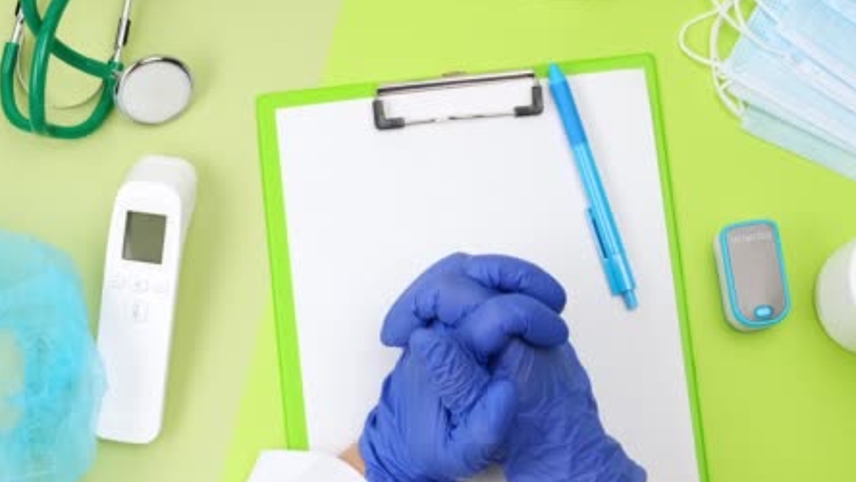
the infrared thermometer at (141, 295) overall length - 15.9 centimeters.
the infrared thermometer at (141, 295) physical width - 4.0 centimeters.
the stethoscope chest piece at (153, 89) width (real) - 4.6 centimeters.
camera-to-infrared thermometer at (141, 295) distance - 83.7 centimeters.
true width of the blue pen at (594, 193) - 1.1 centimeters.
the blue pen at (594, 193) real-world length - 14.4 centimeters.
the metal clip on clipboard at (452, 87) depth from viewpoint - 86.4 centimeters.
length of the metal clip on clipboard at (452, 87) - 9.6 centimeters.
